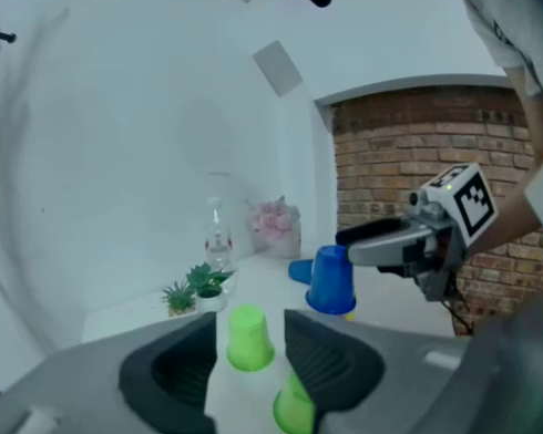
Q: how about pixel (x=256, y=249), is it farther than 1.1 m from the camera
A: no
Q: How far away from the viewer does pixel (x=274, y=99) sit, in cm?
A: Looks like 70.9 cm.
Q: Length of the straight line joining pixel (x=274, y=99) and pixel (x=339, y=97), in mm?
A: They're about 297 mm apart.
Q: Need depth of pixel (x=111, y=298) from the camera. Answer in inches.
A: Its depth is about 10.2 in.
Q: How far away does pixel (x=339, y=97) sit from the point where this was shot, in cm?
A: Its depth is about 66.6 cm.
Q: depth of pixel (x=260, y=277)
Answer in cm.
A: About 44.8 cm from the camera.
